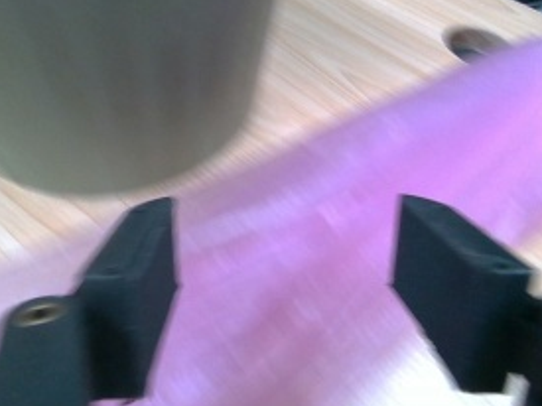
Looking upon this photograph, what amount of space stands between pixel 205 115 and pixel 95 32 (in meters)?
0.066

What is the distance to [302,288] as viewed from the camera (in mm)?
183

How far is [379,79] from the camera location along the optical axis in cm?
27.4

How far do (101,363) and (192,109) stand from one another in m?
0.124

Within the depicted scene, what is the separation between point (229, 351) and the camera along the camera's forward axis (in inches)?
6.46

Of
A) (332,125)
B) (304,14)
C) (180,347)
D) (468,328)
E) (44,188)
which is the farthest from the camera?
(304,14)

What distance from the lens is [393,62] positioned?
0.287m

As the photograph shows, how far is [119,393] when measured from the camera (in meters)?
0.074

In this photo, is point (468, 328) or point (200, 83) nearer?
point (468, 328)

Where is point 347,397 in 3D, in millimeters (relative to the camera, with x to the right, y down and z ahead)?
(28, 72, 160)

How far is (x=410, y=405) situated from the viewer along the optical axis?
6.36 inches

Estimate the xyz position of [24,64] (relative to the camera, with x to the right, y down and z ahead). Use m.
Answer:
(-0.078, -0.044, 0.131)

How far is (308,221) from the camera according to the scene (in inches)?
7.93

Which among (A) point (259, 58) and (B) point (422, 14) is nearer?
(A) point (259, 58)

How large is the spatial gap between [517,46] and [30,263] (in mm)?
330

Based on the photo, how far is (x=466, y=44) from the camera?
12.63 inches

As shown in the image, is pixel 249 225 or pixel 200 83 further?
pixel 249 225

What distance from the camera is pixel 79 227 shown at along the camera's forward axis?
18.7 centimetres

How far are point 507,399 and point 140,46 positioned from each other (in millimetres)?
185

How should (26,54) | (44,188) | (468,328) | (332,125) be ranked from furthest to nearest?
1. (332,125)
2. (44,188)
3. (26,54)
4. (468,328)

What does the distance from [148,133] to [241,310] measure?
82 mm

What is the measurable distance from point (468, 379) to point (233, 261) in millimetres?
121

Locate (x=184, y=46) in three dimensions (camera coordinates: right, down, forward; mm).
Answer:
(-30, -55, 148)
